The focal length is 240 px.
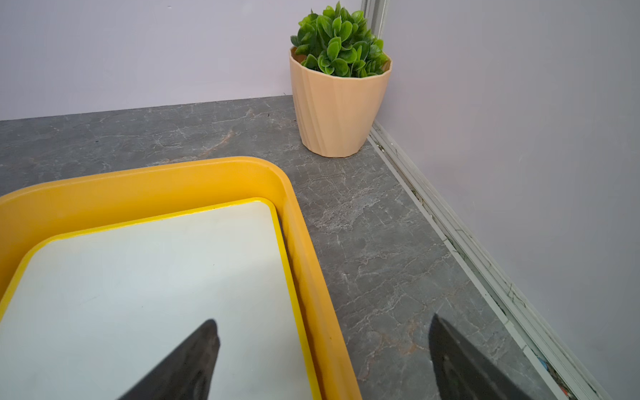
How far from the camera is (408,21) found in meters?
0.386

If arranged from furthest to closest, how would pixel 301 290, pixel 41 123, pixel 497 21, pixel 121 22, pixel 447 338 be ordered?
pixel 41 123
pixel 121 22
pixel 497 21
pixel 301 290
pixel 447 338

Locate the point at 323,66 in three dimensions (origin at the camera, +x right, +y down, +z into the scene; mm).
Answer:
(5, -153, 298)

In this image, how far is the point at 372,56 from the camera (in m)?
0.314

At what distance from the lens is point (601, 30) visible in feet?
0.665

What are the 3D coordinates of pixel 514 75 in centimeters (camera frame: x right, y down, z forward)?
(21.7, -12.9, 26.6)

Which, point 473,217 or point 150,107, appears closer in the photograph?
point 473,217

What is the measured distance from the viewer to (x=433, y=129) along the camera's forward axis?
0.365 metres

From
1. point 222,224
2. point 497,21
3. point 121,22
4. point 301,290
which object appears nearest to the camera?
point 301,290

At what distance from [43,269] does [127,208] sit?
0.070 m

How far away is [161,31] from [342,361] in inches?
18.60

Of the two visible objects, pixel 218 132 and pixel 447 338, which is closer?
pixel 447 338

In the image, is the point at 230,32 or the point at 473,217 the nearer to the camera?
the point at 473,217

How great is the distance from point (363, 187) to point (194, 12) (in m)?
0.356

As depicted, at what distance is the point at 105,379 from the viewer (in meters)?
0.154

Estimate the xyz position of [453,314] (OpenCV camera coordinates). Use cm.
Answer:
(13.0, 10.4, 23.3)

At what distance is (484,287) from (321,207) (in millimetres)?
199

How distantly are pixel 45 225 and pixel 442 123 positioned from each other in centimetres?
46.1

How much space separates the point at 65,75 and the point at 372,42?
0.462 meters

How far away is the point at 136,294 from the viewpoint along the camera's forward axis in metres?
0.190

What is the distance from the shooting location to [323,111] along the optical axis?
31.2cm

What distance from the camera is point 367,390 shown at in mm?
191

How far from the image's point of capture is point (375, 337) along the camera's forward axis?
0.215m
